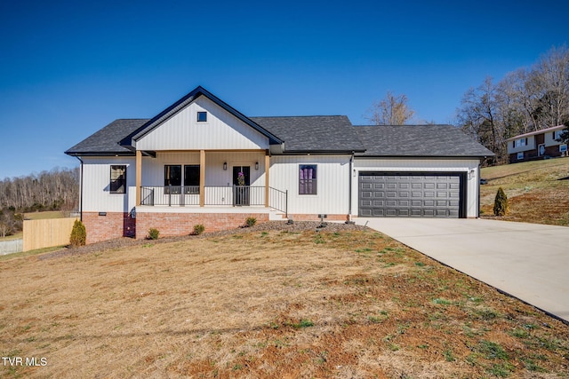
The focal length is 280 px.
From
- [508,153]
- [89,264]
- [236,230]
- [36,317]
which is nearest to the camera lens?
[36,317]

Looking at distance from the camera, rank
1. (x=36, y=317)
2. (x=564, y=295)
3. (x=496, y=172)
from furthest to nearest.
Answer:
(x=496, y=172)
(x=36, y=317)
(x=564, y=295)

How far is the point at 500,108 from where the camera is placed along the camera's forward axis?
41219 mm

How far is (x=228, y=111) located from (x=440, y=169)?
10783 millimetres

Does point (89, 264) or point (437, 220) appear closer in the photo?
point (89, 264)

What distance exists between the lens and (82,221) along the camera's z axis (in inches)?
572

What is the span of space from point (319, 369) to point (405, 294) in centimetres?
229

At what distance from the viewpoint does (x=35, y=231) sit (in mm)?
14961

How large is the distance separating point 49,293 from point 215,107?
9.06 meters

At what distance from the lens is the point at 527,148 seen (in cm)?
3578

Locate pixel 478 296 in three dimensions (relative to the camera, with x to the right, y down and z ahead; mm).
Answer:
(2961, 1640, 4336)

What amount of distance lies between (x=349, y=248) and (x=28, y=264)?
36.6 ft

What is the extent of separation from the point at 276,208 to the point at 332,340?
35.0 ft

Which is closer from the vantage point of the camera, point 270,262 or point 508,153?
point 270,262

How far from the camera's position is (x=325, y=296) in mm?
4605

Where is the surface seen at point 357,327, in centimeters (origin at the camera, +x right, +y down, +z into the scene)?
(92, 174, 358)

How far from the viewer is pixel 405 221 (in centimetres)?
1281

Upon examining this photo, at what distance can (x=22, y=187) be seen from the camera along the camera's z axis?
5769 cm

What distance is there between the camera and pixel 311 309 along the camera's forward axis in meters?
4.15

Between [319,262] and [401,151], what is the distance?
10187 millimetres

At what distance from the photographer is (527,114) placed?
4088 centimetres

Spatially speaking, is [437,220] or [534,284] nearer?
[534,284]

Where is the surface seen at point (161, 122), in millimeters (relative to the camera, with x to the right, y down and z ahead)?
(-5552, -3047, 12828)
